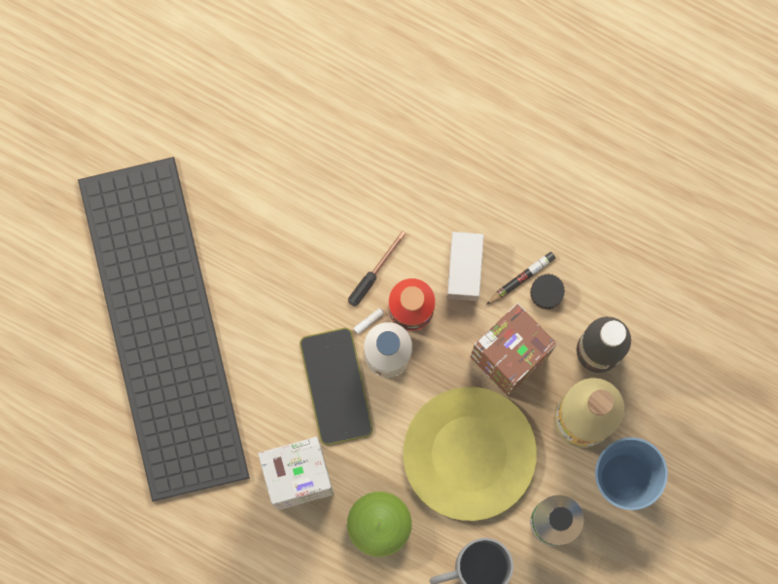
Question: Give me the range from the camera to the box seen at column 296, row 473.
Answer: The range from the camera to the box seen at column 296, row 473 is 341 centimetres.

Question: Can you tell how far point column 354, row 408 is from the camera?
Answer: The camera is separated from point column 354, row 408 by 362 centimetres.

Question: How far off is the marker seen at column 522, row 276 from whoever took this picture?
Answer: From the lens, the marker seen at column 522, row 276 is about 363 centimetres away.

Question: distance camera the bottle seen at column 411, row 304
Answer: From where the picture was taken, the bottle seen at column 411, row 304 is about 352 centimetres away.

